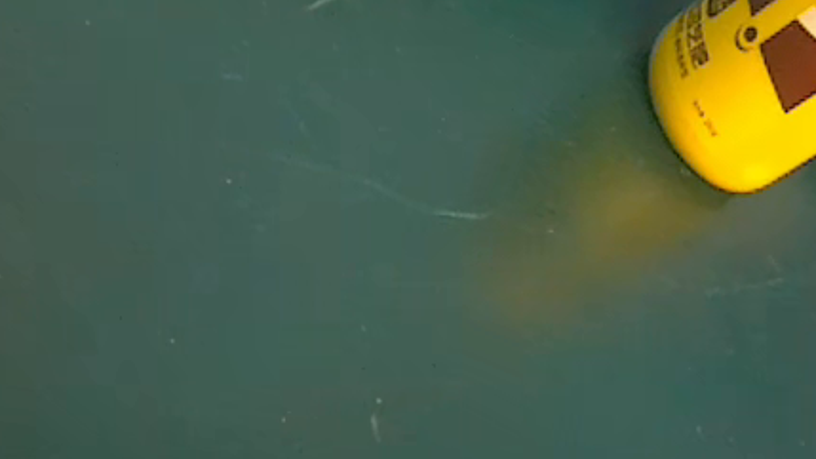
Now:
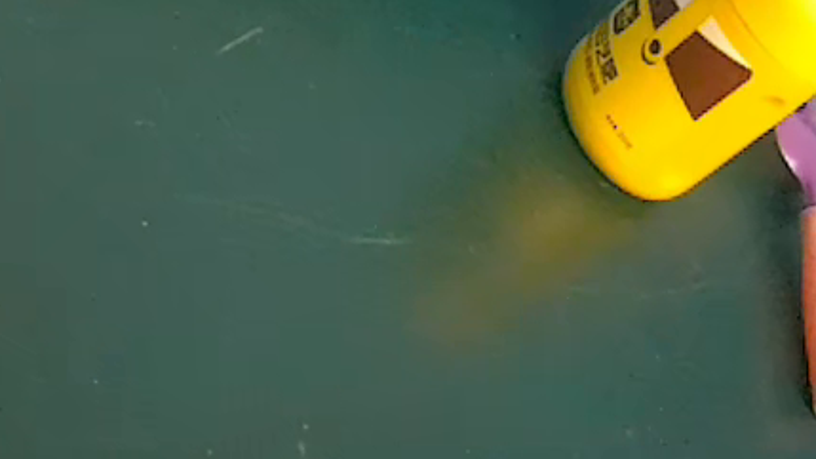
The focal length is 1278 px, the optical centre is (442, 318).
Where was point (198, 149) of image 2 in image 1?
[284, 107]
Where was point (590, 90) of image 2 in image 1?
[678, 74]
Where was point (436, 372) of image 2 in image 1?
[511, 354]
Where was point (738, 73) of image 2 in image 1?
out of view
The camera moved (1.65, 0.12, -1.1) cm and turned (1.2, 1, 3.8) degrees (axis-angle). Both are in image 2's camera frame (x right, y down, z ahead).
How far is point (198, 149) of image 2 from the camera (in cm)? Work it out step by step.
Same point in image 1: (284, 107)
Lens distortion: small, but non-square pixels can throw off triangulation
Estimated depth ≈ 37.4 cm
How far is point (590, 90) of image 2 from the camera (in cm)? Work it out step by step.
Same point in image 1: (678, 74)
Lens distortion: small, but non-square pixels can throw off triangulation
Estimated depth ≈ 48.3 cm
